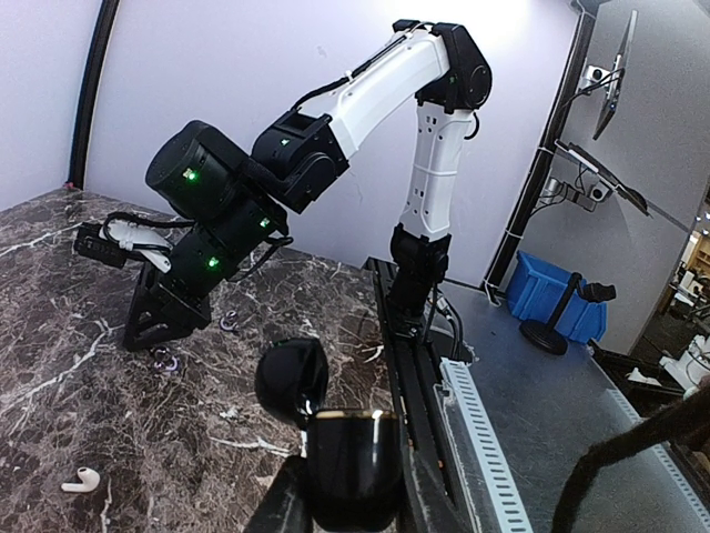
the depth at pixel (425, 498)? (Unit: centimeters) Round it. Say it as you would aloud. Answer: Seven centimetres.
Of pixel (618, 494) and pixel (465, 319), which lies nearer to the camera? Answer: Pixel (618, 494).
Tell me the distance between the camera and pixel (217, 343). (Unit: centimeters) Round it. Say it as you would aloud. Answer: Forty-one centimetres.
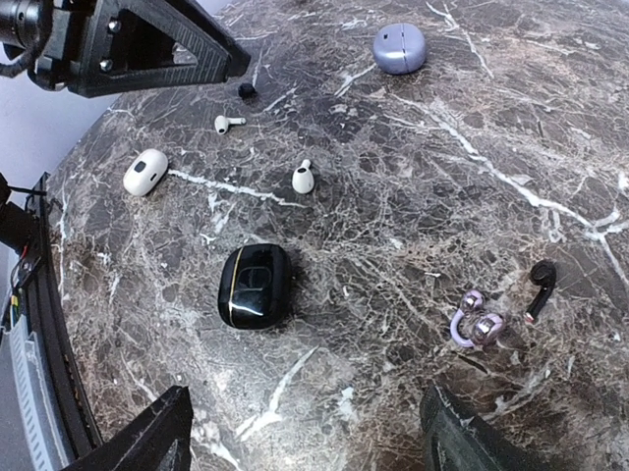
the depth at pixel (568, 267)? (Unit: centimeters) Round it. Say it as you would aloud. Answer: Fourteen centimetres.
Of pixel (546, 79) and pixel (469, 349), which lies nearer to the camera? Answer: Pixel (469, 349).
Tell me the distance between the camera and pixel (337, 51). (Unit: centimeters) Round it. Say it as you would aloud. Answer: Thirty-two centimetres.
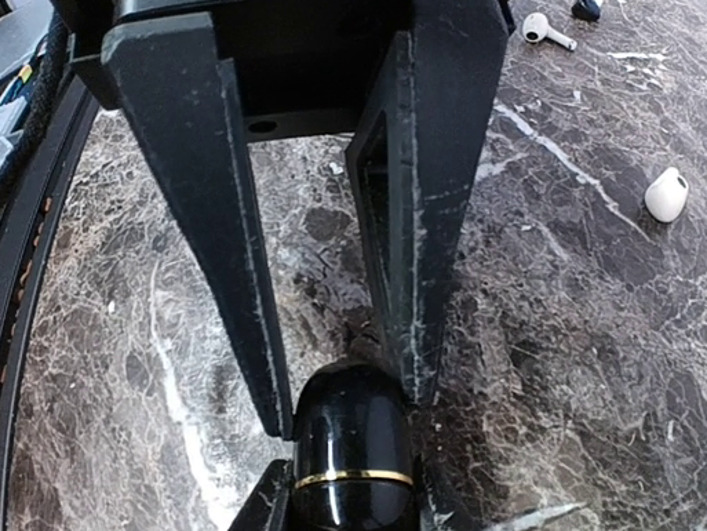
the depth at pixel (357, 389)? (Unit: centimeters) Round it. Say it as you would aloud. Answer: Nine centimetres.
Of pixel (339, 337) and pixel (414, 298), which lies nearer to the camera? Answer: Pixel (414, 298).
Tell me the distance between the camera and pixel (649, 133). (Unit: centimeters) Round it. Say it as you would aloud. Answer: Eighteen centimetres.
